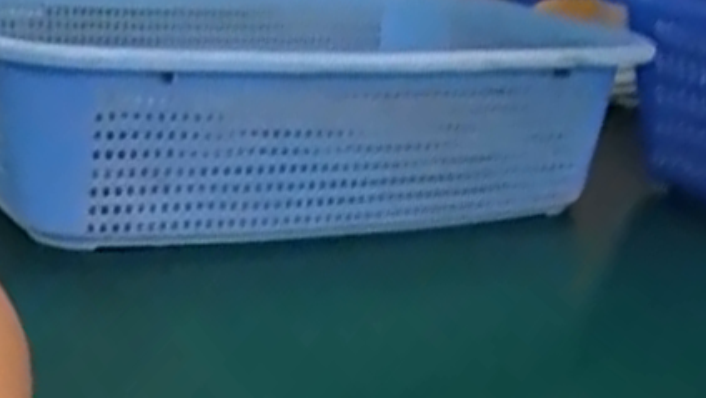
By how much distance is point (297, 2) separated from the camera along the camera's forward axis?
2.075 feet

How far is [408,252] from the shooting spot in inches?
21.97

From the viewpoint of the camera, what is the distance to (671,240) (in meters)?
0.642

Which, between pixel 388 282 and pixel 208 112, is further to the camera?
pixel 388 282

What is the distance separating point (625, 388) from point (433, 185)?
0.124m

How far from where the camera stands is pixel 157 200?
45.9cm

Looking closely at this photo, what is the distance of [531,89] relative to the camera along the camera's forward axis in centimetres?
50.9

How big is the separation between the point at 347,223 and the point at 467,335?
89 mm

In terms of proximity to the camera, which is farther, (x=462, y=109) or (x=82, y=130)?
(x=462, y=109)

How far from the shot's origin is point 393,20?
0.664 metres

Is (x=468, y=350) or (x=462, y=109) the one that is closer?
(x=462, y=109)

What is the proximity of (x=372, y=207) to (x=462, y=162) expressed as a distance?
0.045 meters

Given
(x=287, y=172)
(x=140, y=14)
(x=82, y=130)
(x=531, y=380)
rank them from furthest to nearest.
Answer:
(x=140, y=14) > (x=531, y=380) > (x=287, y=172) > (x=82, y=130)

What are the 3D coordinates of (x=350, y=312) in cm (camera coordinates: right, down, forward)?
(-0.1, 5.7, 57.4)

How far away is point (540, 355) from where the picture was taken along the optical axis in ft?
1.750

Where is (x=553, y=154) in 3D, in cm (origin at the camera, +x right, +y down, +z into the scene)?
(9.4, -2.1, 54.1)

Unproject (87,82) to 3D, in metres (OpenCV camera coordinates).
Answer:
(-0.099, -0.043, 0.418)

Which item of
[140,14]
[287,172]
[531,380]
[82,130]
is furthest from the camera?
[140,14]

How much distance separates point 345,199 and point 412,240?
2.64 inches

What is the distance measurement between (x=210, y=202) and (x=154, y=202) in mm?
25

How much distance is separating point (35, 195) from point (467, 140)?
0.191 meters

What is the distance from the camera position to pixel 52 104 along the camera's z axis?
42.4cm

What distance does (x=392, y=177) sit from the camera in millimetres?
502
